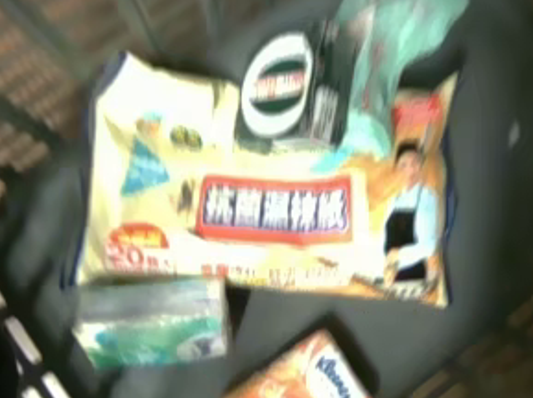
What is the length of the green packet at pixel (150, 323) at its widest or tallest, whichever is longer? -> around 2.9 in
